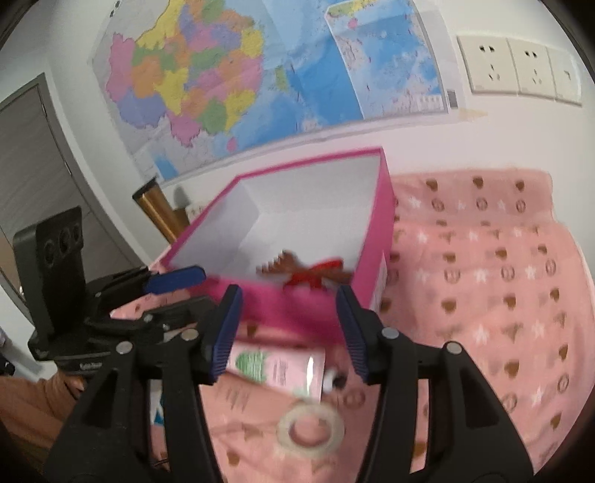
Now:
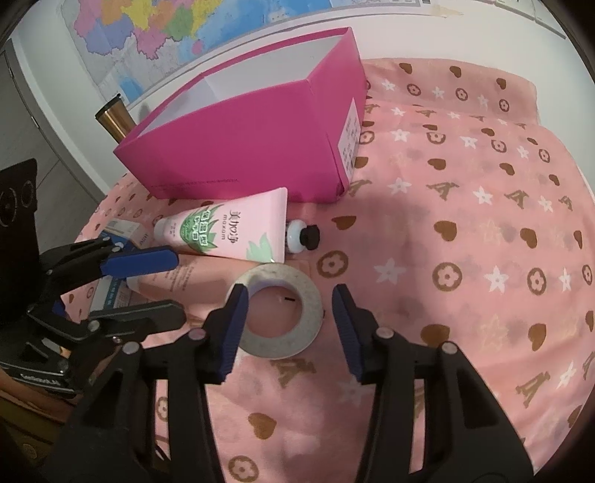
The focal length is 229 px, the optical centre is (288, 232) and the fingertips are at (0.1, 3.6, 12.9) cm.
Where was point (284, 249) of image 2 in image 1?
[320, 392]
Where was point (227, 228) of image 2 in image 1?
[278, 372]
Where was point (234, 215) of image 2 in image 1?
[283, 363]
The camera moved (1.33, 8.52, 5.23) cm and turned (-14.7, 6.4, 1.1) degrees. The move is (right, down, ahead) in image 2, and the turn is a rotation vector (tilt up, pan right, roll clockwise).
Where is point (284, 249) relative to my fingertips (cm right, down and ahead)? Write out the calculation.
Same point in image 1: (320, 392)
Lens distortion: too large to triangulate
Depth by eye ~ 14.8 cm
Right of the camera = (x - centre x) * depth / focal length = (284 - 288) * 14.8 / 229 = -0.3 cm
Down from the camera = (y - centre y) * depth / focal length = (249 - 232) * 14.8 / 229 = 1.1 cm
From the fingertips = (right, down, depth) - fingertips = (-0.3, 1.1, 14.8) - (0.1, 3.6, 12.9) = (-0.4, -2.5, 1.9) cm
Is that point where the fingertips would close? no
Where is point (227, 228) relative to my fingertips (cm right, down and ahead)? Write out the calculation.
Same point in image 1: (278, 372)
Lens distortion: too large to triangulate
Depth by eye ~ 16.1 cm
Right of the camera = (x - centre x) * depth / focal length = (227 - 288) * 16.1 / 229 = -4.3 cm
Down from the camera = (y - centre y) * depth / focal length = (228 - 232) * 16.1 / 229 = -0.3 cm
From the fingertips = (right, down, depth) - fingertips = (-4.3, -0.3, 16.1) - (0.1, 3.6, 12.9) = (-4.4, -3.9, 3.2) cm
Is that point where the fingertips would close? no
